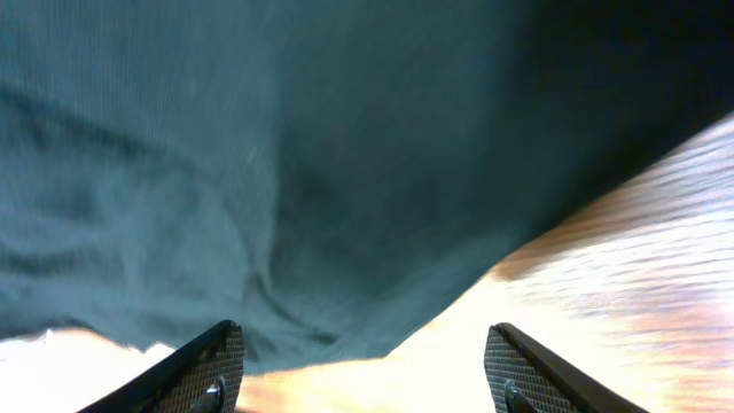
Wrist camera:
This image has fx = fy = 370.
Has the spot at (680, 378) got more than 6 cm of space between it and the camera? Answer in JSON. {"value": true}
